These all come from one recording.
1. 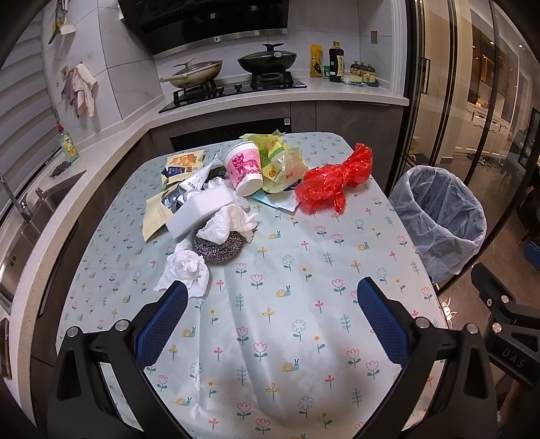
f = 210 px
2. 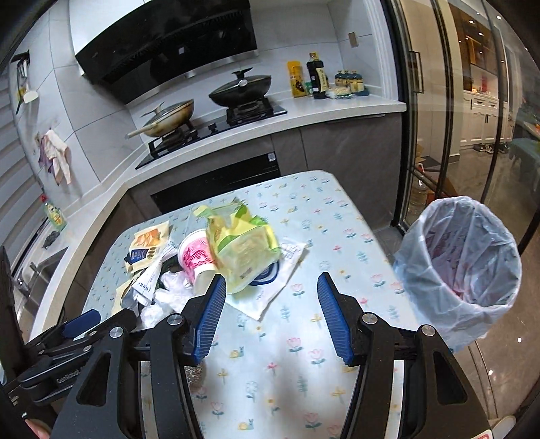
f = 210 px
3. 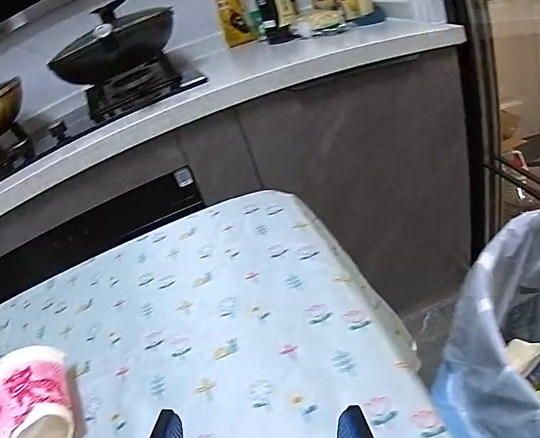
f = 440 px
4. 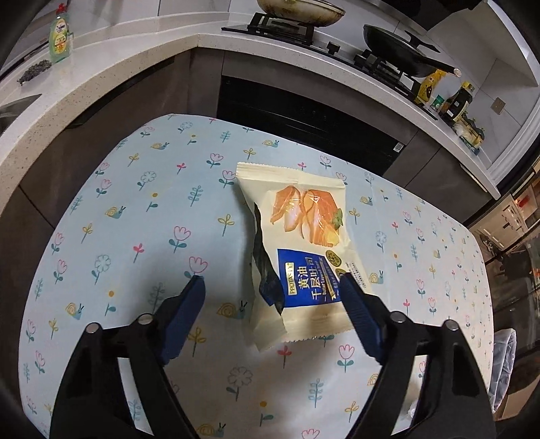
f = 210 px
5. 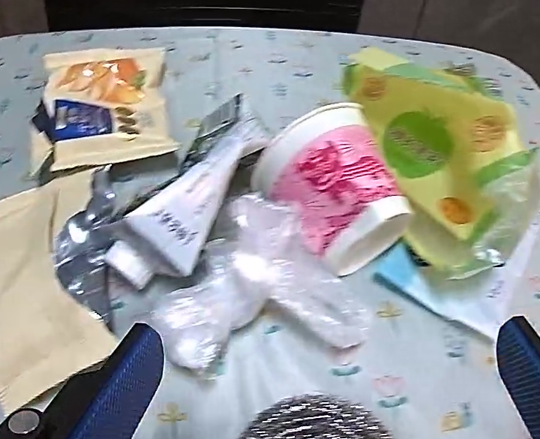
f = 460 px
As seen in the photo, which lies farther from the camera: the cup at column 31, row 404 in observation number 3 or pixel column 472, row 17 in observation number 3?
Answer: Pixel column 472, row 17 in observation number 3.
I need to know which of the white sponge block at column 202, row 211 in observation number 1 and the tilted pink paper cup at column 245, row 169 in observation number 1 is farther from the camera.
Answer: The tilted pink paper cup is farther.
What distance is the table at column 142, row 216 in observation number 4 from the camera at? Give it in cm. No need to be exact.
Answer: The camera is 16 cm from the table at column 142, row 216 in observation number 4.
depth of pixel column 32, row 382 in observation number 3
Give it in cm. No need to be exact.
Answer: Looks like 28 cm.
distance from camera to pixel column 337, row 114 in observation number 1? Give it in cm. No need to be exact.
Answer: Approximately 88 cm.
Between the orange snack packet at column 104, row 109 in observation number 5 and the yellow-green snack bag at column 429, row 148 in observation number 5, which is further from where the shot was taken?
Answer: Looks like the orange snack packet.
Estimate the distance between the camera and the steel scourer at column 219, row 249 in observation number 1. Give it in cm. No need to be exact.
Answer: About 29 cm from the camera.
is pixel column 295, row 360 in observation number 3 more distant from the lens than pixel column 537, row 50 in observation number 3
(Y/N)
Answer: N
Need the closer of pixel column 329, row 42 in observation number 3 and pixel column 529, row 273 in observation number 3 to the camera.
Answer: Pixel column 529, row 273 in observation number 3 is closer.
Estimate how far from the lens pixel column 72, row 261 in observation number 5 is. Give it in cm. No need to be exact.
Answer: 24 cm or so.
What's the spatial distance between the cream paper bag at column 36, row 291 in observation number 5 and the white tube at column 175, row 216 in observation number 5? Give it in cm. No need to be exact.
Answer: Straight line: 8 cm.
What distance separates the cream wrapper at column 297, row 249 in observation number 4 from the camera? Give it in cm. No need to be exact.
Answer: The cream wrapper at column 297, row 249 in observation number 4 sits about 14 cm away.
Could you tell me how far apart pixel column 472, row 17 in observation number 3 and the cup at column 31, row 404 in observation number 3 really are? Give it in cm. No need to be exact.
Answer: It comes to 104 cm.
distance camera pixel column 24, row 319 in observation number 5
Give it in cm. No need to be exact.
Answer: Looks like 21 cm.
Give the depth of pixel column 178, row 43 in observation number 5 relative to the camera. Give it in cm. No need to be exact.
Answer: The depth is 44 cm.
